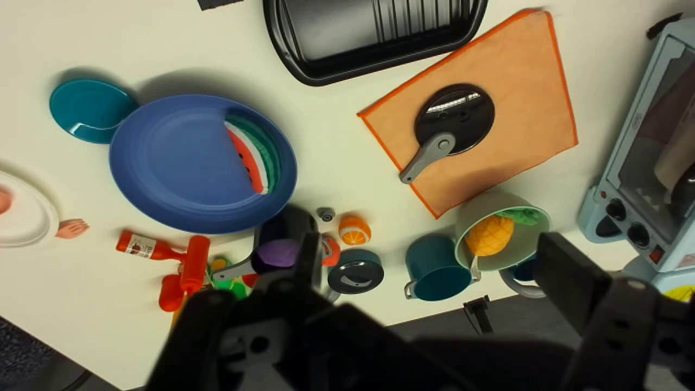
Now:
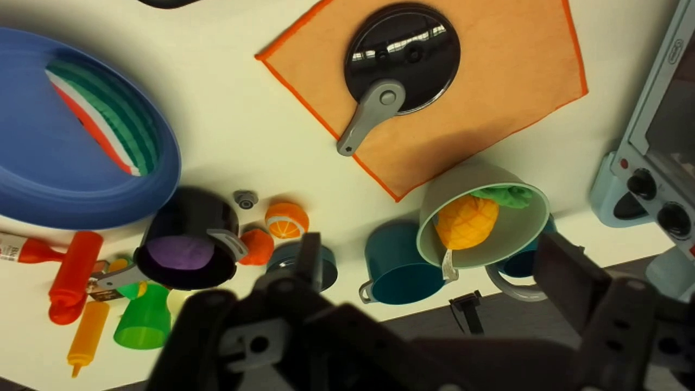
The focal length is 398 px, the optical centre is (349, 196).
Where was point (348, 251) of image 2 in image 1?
[393, 257]
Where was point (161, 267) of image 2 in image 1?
[265, 264]
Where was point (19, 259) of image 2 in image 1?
[151, 256]
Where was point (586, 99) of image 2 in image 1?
[576, 148]
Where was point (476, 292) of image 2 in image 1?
[486, 297]
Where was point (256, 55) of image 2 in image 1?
[358, 114]
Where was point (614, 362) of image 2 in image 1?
on the gripper
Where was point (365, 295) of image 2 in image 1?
[408, 292]
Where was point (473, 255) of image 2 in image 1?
[493, 261]
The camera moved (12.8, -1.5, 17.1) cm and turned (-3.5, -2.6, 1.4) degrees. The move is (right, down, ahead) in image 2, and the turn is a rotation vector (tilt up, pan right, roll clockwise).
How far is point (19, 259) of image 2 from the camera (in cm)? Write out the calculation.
Match in image 1: (151, 256)
Lens distortion: small
Corrected for the turn = (151, 256) rotated by (3.5, 2.6, -1.4) degrees = (176, 235)
Disparity in x = 176 - 19 = 157 px
Pixels from centre = 176 - 349 = -173 px
Depth = (focal length · move right - pixels from centre · move ahead) / disparity = (398 · 12.8 - (-173) · 17.1) / 157 = (5094.4 - (-2958.3)) / 157 = 8052.7 / 157 = 51.3 cm
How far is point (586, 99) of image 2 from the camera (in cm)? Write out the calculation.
Match in image 1: (576, 148)
Lens distortion: small
Corrected for the turn = (576, 148) rotated by (3.5, 2.6, -1.4) degrees = (601, 115)
Disparity in y = 115 - 99 = 16 px
Pixels from centre = 115 - 196 = -81 px
Depth = (focal length · move down - pixels from centre · move ahead) / disparity = (398 · (-1.5) - (-81) · 17.1) / 16 = (-597 - (-1385.1)) / 16 = 788.1 / 16 = 49.3 cm
